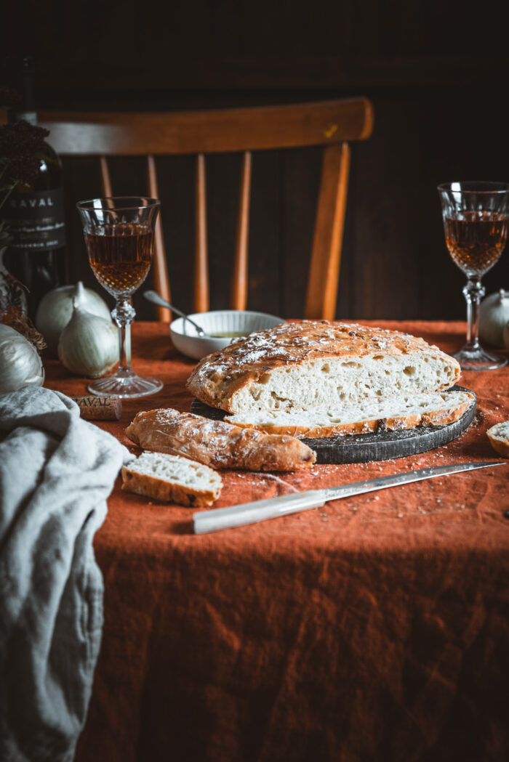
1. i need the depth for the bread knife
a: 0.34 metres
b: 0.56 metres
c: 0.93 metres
c: 0.93 metres
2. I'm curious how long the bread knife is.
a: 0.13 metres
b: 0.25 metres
b: 0.25 metres
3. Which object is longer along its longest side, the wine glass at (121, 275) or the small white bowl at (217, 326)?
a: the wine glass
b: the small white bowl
a: the wine glass
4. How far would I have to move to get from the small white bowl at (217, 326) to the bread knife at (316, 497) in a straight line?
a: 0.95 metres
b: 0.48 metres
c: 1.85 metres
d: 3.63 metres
b: 0.48 metres
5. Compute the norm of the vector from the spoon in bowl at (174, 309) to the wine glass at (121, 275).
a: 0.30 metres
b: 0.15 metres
b: 0.15 metres
